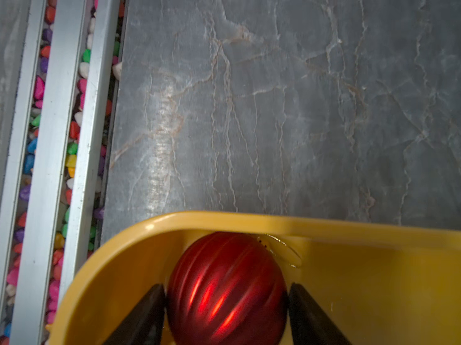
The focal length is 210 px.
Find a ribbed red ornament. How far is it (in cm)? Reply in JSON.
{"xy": [226, 287], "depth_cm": 8.0}
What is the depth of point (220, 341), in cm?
7.7
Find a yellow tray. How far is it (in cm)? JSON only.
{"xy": [417, 292], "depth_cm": 12.8}
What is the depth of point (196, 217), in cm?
7.2
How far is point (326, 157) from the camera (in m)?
0.135
